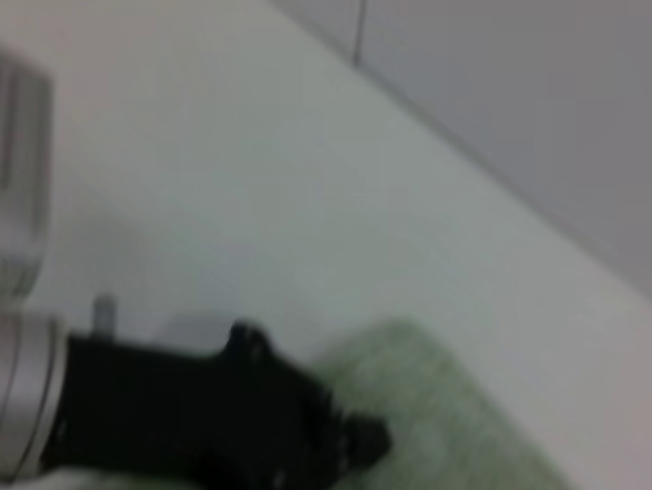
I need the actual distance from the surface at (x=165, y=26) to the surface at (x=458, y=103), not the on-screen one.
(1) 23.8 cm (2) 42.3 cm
1
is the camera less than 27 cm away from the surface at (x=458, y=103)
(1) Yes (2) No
2
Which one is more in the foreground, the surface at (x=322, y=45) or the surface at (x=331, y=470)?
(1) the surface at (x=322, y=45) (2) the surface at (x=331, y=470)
2
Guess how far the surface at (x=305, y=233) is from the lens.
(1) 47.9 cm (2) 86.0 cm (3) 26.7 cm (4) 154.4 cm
1
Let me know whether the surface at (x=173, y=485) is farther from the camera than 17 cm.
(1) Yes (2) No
1
